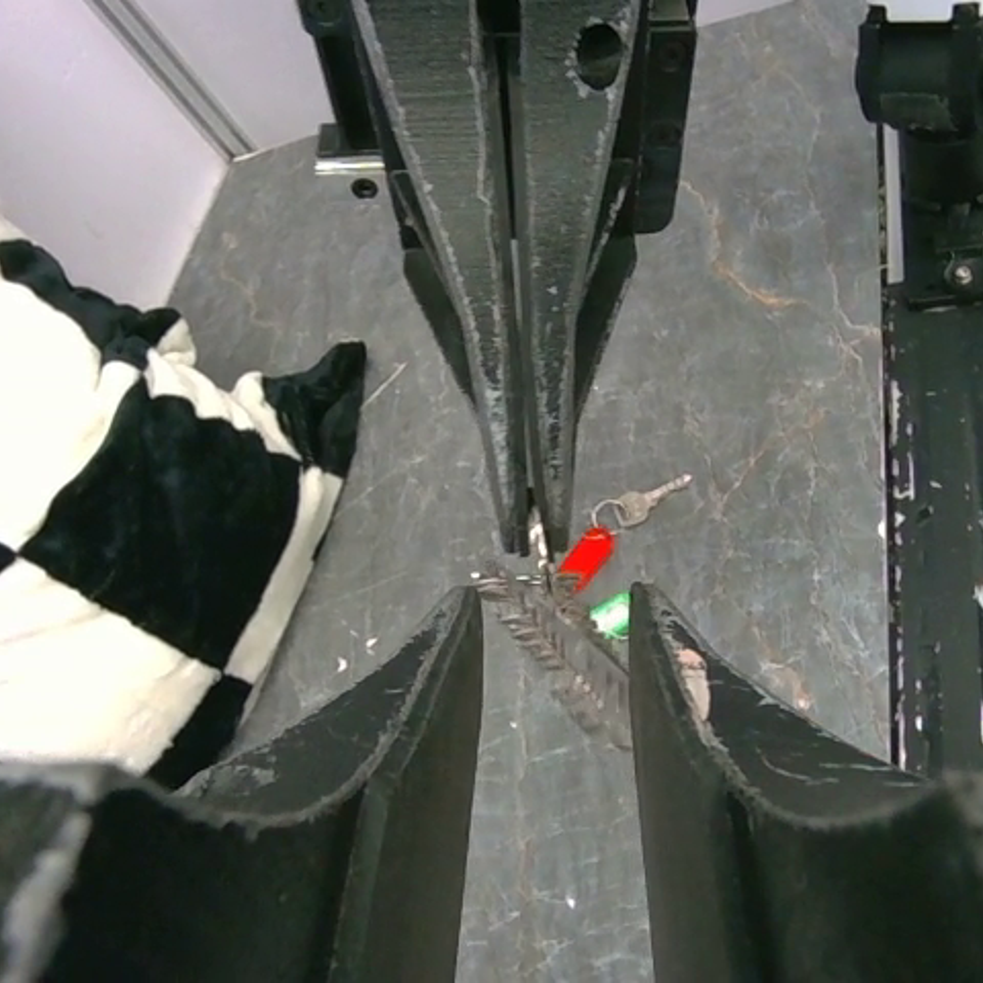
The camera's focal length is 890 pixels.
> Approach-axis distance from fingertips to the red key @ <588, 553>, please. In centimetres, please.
24.6
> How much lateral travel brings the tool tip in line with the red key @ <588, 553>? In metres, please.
right by 0.020
